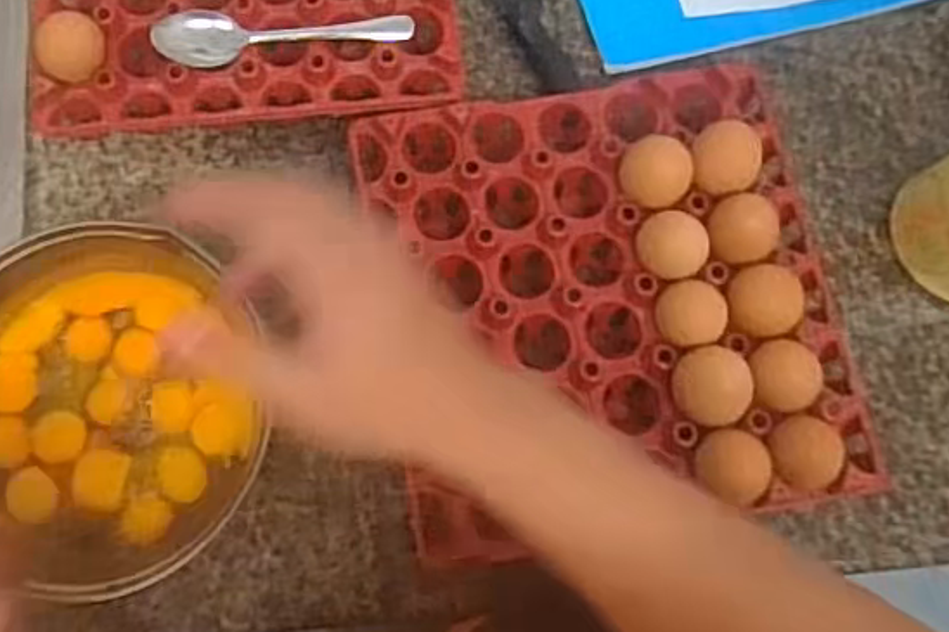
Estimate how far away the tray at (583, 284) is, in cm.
63.4
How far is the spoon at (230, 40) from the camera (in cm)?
65.5
